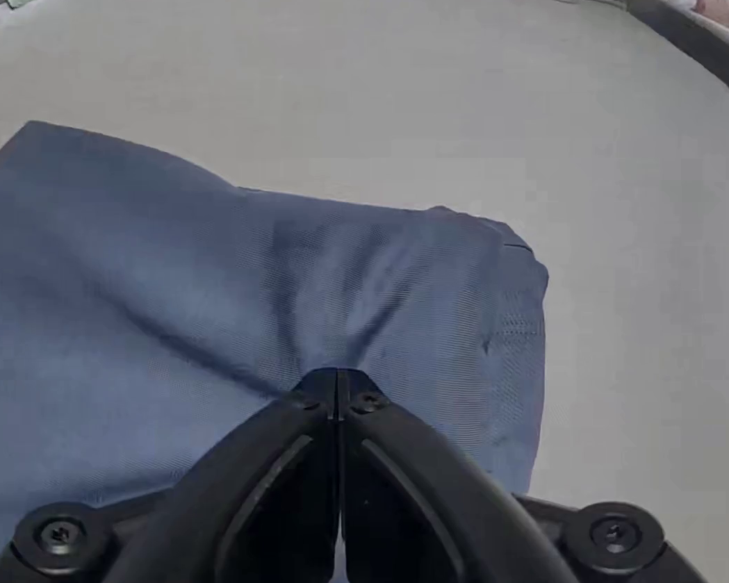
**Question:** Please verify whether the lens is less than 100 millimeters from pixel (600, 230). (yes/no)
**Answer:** no

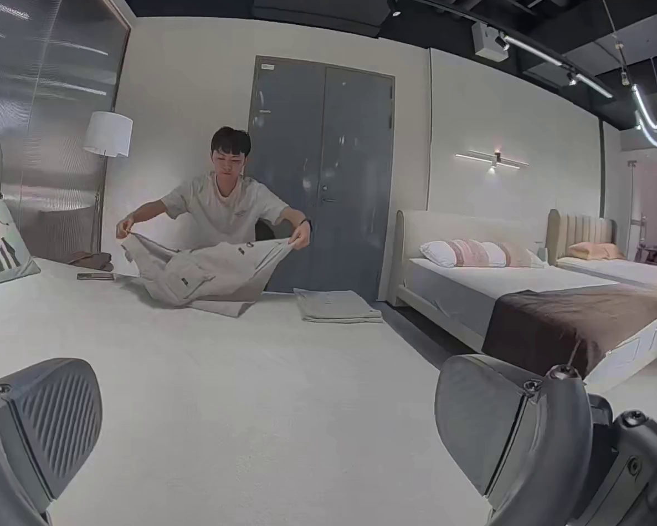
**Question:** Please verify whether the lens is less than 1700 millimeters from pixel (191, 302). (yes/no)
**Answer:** yes

